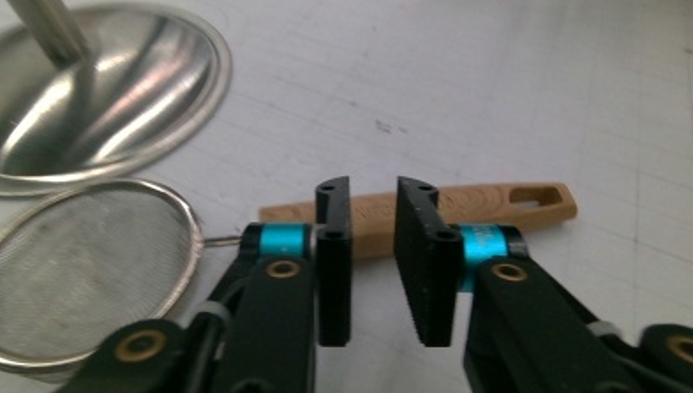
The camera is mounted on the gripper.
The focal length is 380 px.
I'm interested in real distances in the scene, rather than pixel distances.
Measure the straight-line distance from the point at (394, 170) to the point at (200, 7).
They're about 172 mm apart.
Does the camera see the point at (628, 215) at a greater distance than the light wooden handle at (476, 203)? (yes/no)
Yes
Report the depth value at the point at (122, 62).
191 mm.
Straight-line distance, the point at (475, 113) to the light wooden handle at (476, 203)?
Estimated: 71 mm.
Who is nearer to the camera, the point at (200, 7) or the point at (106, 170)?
Closer: the point at (106, 170)
